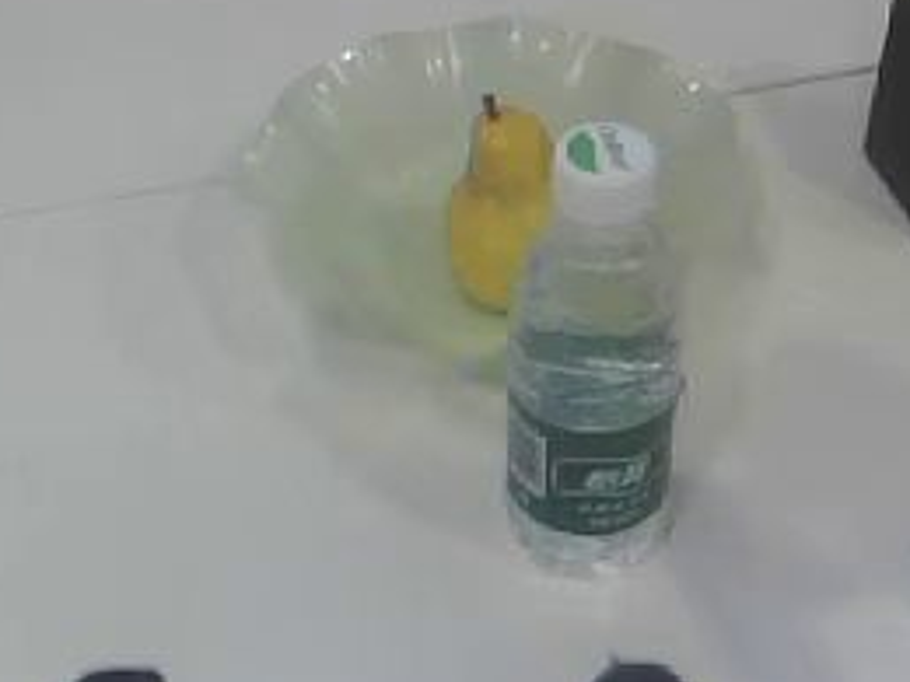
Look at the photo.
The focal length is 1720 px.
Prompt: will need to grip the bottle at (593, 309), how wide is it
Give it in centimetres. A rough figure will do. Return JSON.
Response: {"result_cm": 5}

